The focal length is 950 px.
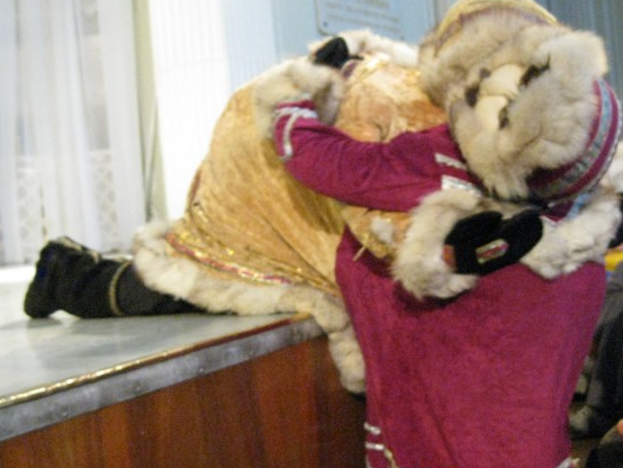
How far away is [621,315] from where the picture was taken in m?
2.32

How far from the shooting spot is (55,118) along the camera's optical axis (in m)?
4.58

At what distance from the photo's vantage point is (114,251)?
14.9 ft

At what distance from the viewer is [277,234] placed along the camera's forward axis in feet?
7.09

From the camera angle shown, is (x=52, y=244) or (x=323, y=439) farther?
(x=52, y=244)

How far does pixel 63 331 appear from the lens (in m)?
2.17

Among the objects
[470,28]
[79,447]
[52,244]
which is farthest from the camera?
[52,244]

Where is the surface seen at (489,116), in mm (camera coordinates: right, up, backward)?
(306, 202, -1627)

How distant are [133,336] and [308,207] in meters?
0.47

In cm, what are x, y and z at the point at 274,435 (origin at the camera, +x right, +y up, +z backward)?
(-7, -40, -189)

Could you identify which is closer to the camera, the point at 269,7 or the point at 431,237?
the point at 431,237

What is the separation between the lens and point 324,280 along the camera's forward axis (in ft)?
6.83

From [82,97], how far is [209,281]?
2702mm

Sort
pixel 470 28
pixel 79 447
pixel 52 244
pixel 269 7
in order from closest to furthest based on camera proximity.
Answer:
pixel 79 447 < pixel 470 28 < pixel 52 244 < pixel 269 7

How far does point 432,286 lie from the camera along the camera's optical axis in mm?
1628

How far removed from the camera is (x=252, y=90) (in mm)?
2233

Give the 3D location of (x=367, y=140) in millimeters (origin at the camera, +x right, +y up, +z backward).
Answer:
(113, 190, -1929)

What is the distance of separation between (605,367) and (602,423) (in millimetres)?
144

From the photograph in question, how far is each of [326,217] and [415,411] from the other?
0.50m

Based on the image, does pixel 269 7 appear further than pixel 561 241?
Yes

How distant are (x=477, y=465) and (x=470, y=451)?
0.03 meters

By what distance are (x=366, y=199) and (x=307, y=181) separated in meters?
0.13

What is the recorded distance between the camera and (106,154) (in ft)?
15.2
